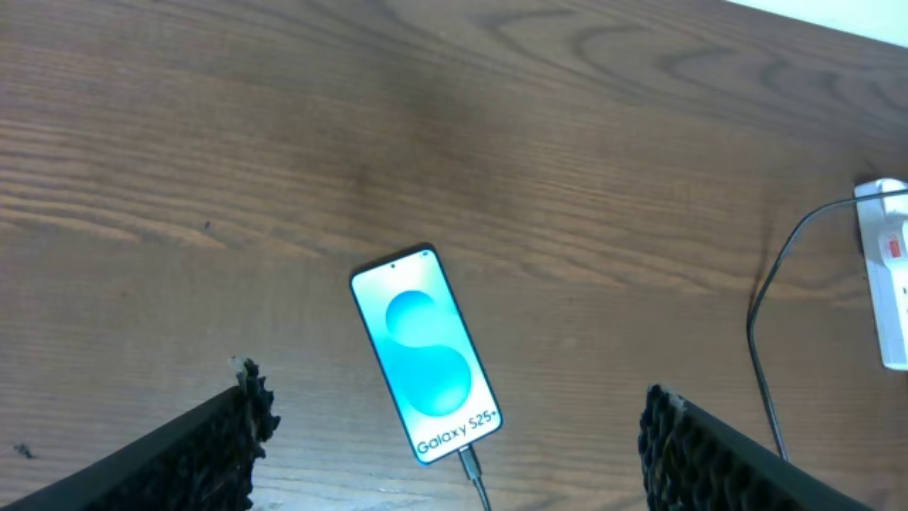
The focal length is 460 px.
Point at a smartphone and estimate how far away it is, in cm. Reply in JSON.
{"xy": [427, 355], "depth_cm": 36.7}
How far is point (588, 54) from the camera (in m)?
0.48
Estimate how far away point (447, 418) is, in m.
0.36
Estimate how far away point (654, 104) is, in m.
0.48
